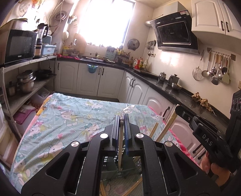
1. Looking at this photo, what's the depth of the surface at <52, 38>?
115.2cm
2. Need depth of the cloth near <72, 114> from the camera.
43.2cm
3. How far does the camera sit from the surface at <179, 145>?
37.4cm
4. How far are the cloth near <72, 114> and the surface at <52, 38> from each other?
174.4cm
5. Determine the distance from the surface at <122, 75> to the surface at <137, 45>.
96.5cm
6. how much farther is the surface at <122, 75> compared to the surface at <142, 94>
62.9cm
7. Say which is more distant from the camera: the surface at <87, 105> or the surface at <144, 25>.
the surface at <144, 25>
